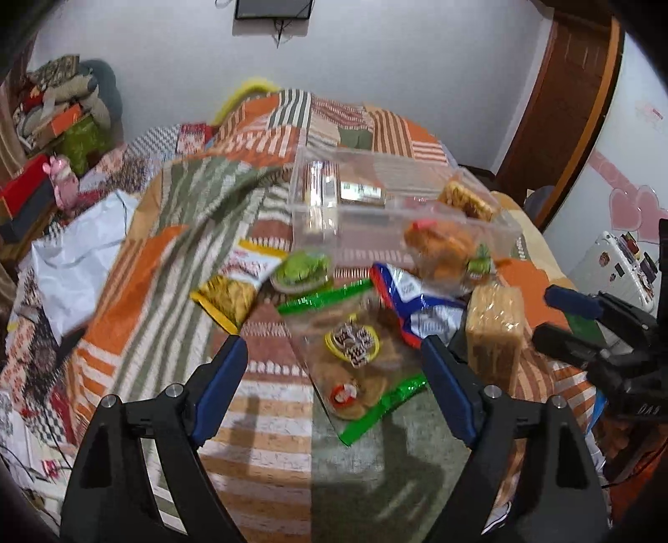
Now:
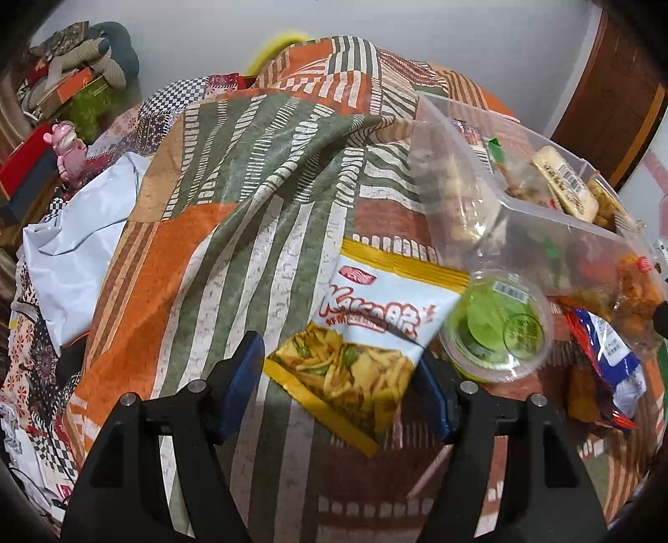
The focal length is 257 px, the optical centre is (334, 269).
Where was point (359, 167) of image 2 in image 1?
[260, 202]
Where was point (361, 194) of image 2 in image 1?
[259, 217]
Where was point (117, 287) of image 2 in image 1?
[118, 279]
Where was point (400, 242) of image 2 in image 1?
[273, 240]
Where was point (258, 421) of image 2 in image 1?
[187, 321]
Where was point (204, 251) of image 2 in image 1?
[172, 248]
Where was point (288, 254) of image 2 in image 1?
[214, 249]
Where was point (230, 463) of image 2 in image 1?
[171, 346]
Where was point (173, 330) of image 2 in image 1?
[154, 287]
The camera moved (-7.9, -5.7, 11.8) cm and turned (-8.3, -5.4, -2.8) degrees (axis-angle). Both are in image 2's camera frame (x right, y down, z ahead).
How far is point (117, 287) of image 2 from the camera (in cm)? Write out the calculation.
Same point in image 1: (118, 279)
Lens distortion: too large to triangulate
Depth: about 16.7 cm
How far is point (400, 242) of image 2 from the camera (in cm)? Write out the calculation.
Same point in image 1: (273, 240)
Lens distortion: small
With the camera's turn undone = (273, 240) rotated by (8.3, 5.4, 2.8) degrees = (299, 200)
Parallax in x = 299 - 400 = -101 px
Pixels from centre = 299 - 334 = -35 px
Depth = (focal length * move right - pixels from centre * move ahead) / parallax = (257 * (-7.9) - (-35) * 11.8) / (-101) = (-2030.3 - (-413)) / (-101) = -1617.3 / (-101) = 16.0 cm
